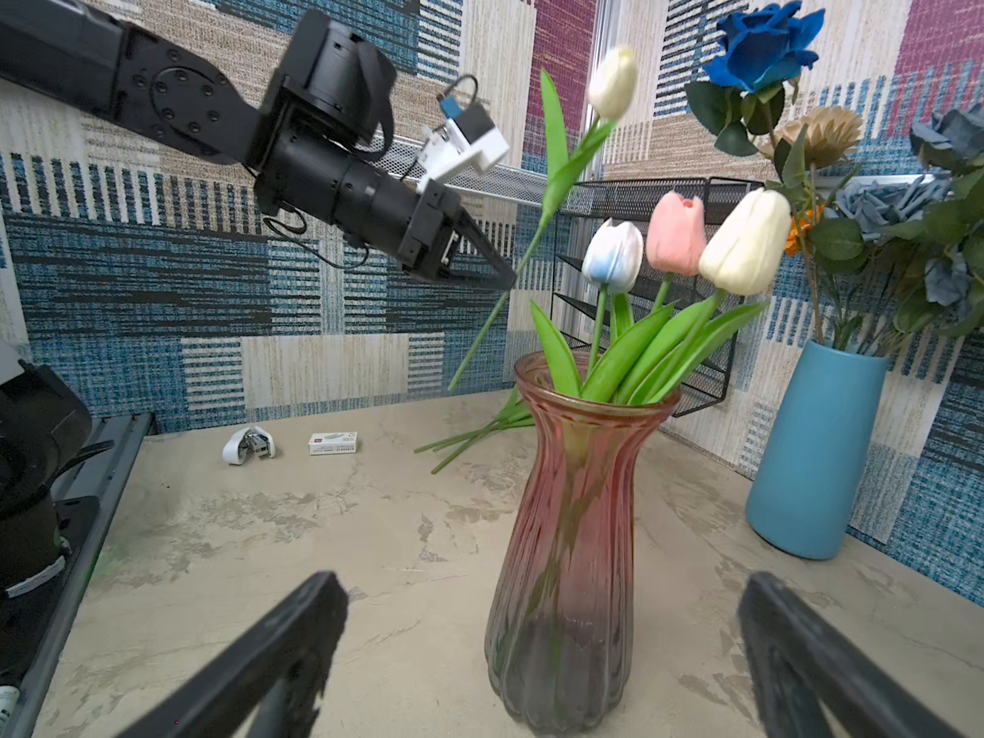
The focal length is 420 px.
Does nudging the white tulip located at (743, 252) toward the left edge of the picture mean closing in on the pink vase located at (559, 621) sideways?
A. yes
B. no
A. yes
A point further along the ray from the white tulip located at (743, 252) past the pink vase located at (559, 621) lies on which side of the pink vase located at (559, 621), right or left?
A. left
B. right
A. left
